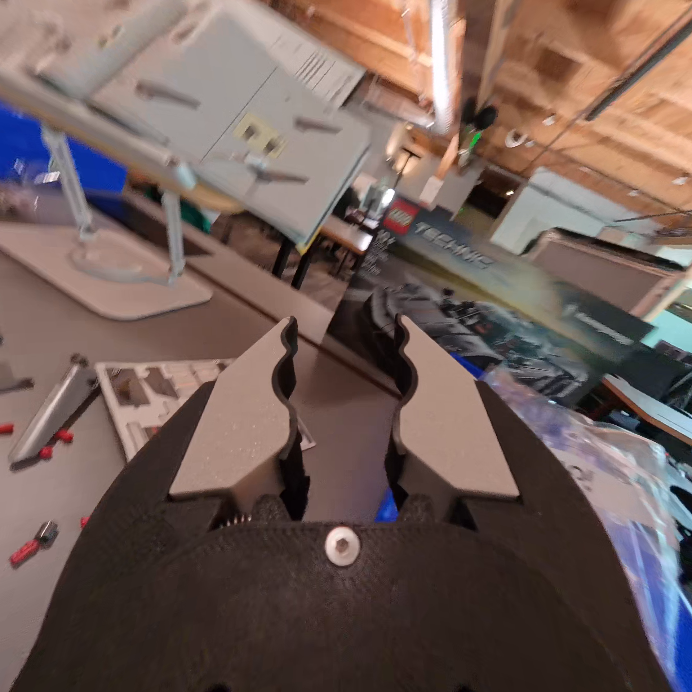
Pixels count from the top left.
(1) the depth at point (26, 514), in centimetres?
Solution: 17.2 centimetres.
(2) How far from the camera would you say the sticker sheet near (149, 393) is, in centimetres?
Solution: 26.4 centimetres.
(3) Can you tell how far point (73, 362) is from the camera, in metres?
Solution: 0.265 metres.
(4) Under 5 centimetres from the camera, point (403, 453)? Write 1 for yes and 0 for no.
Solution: 0
